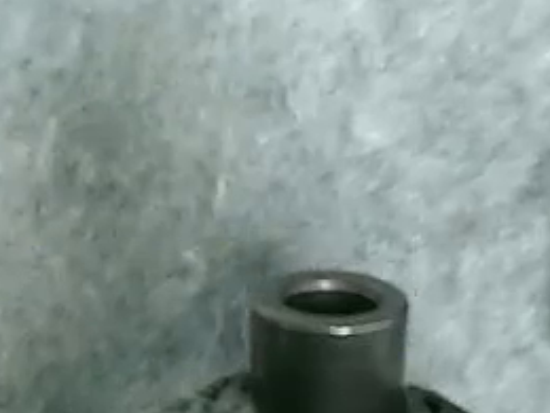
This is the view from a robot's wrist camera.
Report the depth value at the spot at x=278, y=64. -> Roughly 17.1 cm.
between the spot at x=3, y=217 and the spot at x=307, y=183 which is further from camera -> The spot at x=3, y=217.
depth of the spot at x=504, y=236 -> Roughly 14.9 cm.
Depth of the spot at x=102, y=26 from the viewer? -> Roughly 18.8 cm.
What's the camera depth reading for the spot at x=322, y=26? -> Roughly 16.8 cm.
Guess how far the spot at x=13, y=231 is from the lens. -> Roughly 18.8 cm.
